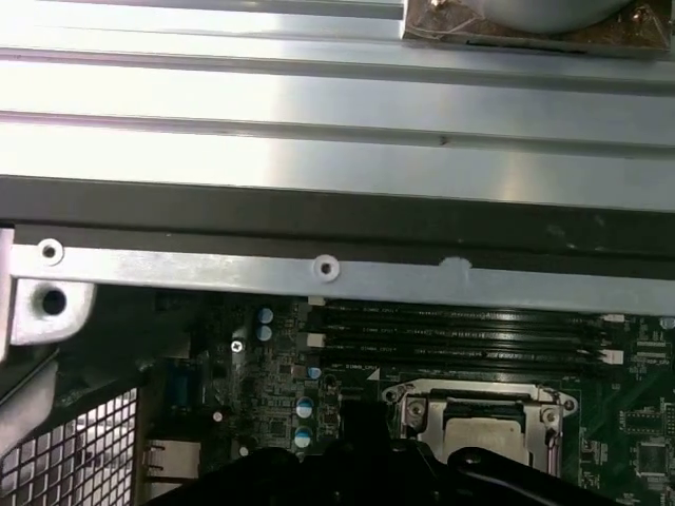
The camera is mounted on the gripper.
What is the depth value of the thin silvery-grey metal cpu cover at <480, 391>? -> It's about 8.5 in away.
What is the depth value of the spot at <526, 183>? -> It's about 9.8 in away.
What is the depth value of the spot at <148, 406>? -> It's about 7.5 in away.
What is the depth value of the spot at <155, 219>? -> It's about 2.9 in away.
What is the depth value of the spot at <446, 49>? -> It's about 10.1 in away.
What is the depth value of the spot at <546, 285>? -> It's about 2.9 in away.
